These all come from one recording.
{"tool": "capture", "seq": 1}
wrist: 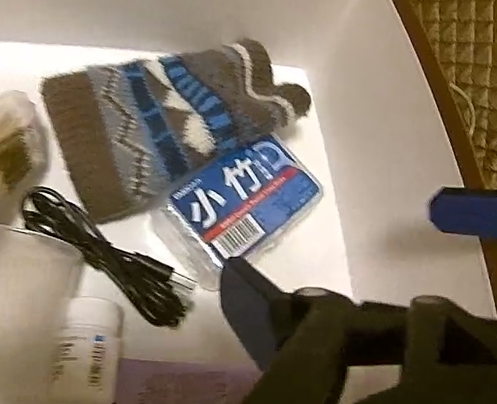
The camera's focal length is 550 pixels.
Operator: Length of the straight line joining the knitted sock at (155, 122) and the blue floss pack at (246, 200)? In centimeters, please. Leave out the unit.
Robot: 6.3
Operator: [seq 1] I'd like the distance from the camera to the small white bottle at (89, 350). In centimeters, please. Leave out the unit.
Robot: 22.6
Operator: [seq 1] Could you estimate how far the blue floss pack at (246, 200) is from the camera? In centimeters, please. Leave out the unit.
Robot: 28.1
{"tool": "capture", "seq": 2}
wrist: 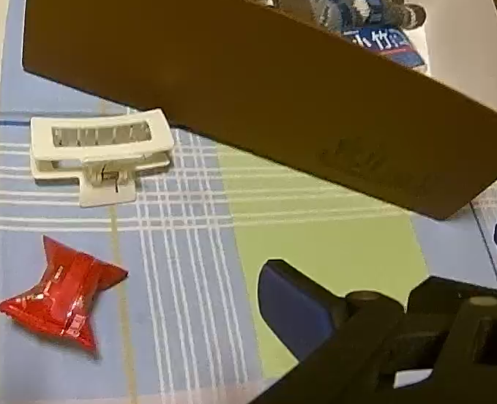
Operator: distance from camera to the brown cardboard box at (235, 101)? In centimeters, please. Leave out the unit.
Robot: 33.8
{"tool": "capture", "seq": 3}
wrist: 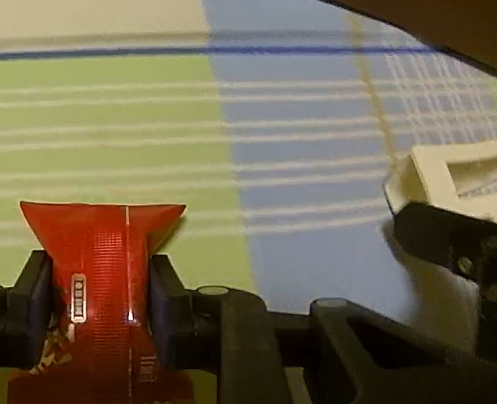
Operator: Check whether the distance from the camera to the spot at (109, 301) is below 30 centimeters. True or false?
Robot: True
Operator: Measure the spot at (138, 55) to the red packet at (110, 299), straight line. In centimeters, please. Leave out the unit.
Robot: 10.4
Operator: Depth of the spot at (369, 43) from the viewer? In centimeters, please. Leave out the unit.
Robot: 23.8
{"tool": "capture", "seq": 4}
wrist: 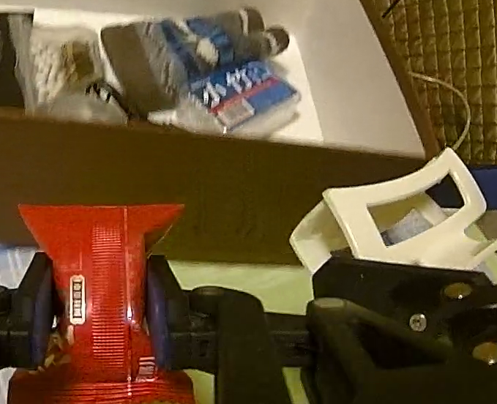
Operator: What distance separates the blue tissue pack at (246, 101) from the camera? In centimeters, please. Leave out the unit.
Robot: 39.1
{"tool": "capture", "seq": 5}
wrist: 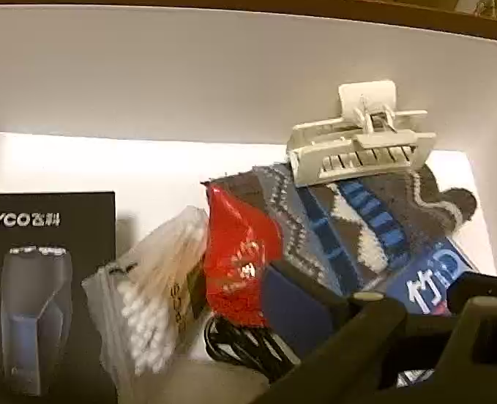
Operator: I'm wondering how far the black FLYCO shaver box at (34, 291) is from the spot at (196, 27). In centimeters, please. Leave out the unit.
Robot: 14.3
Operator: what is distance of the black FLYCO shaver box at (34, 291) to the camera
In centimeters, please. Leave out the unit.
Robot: 22.2
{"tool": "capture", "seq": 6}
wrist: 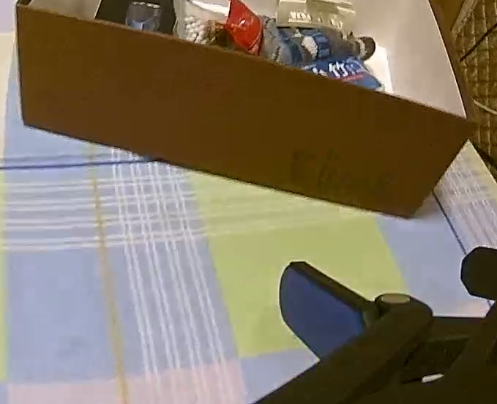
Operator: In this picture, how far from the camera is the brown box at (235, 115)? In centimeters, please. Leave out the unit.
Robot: 38.7
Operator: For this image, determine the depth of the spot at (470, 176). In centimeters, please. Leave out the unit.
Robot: 51.7
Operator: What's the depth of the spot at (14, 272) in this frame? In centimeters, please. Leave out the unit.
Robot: 34.0
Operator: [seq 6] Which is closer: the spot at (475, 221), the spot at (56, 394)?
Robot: spot at (56, 394)
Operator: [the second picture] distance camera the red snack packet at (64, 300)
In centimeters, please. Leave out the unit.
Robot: 25.1
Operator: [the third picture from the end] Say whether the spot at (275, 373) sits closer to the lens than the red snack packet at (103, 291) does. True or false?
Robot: True
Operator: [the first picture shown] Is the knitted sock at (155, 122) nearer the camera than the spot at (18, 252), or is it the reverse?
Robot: spot at (18, 252)
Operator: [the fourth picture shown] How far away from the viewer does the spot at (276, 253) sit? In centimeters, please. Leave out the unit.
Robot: 34.3
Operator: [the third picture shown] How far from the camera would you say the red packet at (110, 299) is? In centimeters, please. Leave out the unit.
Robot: 13.7
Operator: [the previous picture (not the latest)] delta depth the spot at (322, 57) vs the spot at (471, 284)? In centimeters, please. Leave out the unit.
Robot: 10.7
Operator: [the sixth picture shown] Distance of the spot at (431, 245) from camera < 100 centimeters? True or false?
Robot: True
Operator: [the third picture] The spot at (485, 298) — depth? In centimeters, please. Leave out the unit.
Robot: 14.6
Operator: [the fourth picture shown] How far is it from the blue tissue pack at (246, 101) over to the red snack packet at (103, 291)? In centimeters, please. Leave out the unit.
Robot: 27.5
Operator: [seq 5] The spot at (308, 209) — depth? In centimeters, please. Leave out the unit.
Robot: 29.6
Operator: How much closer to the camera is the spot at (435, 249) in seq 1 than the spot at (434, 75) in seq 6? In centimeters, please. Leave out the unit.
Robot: 20.8
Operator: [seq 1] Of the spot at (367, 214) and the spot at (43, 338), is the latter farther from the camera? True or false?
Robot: False
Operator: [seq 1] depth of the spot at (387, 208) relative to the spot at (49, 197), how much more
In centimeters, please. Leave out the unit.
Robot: 4.1
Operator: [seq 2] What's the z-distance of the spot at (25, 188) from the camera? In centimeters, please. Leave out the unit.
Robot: 30.6
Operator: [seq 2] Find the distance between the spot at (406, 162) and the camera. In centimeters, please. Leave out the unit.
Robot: 36.3
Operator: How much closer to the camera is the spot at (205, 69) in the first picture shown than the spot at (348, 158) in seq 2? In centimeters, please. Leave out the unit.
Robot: 6.2
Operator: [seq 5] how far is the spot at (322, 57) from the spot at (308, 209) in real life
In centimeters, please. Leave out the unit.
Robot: 8.0
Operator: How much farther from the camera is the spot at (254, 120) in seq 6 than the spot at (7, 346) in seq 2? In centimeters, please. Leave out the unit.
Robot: 13.0
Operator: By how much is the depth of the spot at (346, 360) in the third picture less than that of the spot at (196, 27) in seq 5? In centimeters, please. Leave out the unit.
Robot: 16.7
